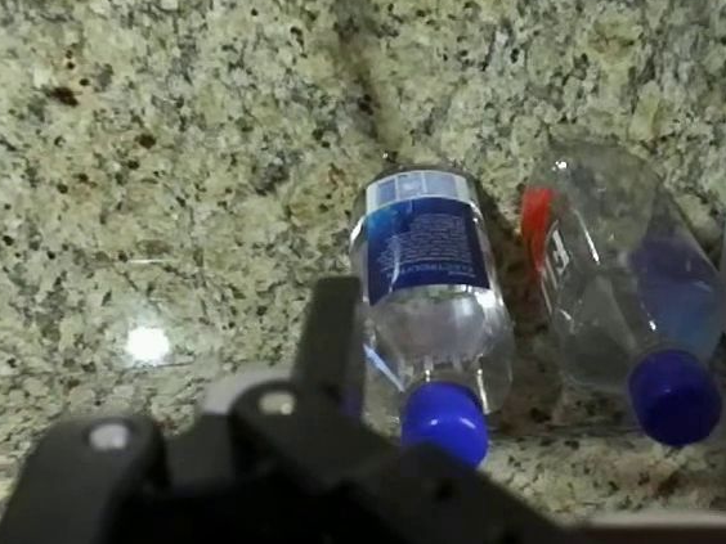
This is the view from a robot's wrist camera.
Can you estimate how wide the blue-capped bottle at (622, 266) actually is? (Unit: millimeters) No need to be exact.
67 mm
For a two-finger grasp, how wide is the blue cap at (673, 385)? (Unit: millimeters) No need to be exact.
30 mm
